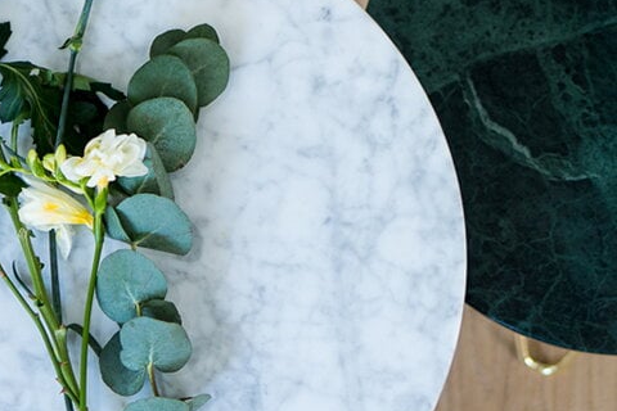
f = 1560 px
Operator: Teleop here, how wide is the round eucalyptus leaf at (127, 284) so I can set the jaws? [meters] Leave out the unit.
Robot: 0.039
Operator: Compute the depth of the green stem at (84, 367) in camera coordinates. [meters] Leave out the unit.
Robot: 0.873
Operator: In this picture, how far from the camera is the round eucalyptus leaf at (127, 284)? [meters] Leave out the unit.
Robot: 0.888
